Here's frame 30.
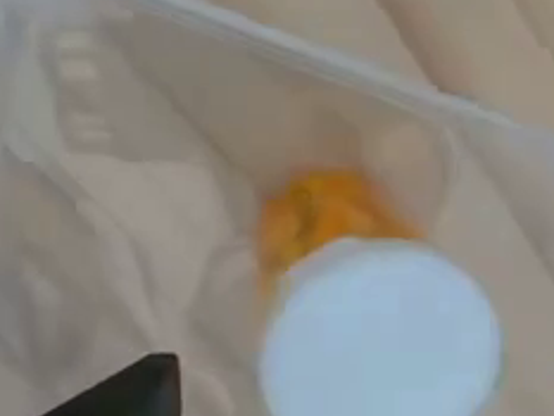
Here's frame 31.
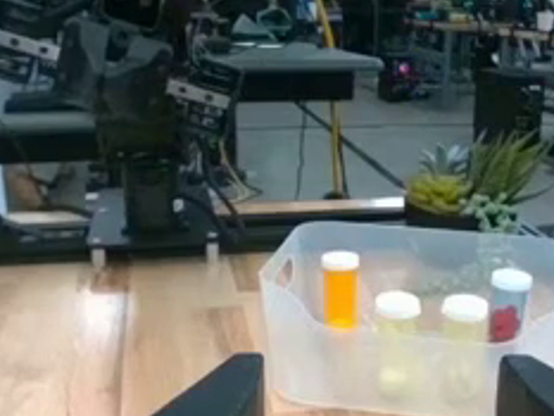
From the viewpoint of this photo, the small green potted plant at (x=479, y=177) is 722mm away.
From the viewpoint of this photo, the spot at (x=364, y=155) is 4756mm away.
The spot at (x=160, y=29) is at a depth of 594mm.
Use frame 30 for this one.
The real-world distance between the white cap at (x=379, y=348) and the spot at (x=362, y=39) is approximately 88mm.
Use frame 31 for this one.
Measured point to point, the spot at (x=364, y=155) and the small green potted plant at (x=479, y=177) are 4060mm apart.
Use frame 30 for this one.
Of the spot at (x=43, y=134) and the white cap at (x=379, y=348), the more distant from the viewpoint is the spot at (x=43, y=134).
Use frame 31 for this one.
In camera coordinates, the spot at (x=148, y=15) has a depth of 578mm.
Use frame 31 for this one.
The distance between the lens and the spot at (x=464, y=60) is 5668mm.
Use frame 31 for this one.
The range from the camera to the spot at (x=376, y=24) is 5543mm.
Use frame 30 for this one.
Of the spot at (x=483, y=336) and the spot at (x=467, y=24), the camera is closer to the spot at (x=483, y=336).
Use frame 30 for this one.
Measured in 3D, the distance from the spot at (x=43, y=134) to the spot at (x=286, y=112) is 63mm.
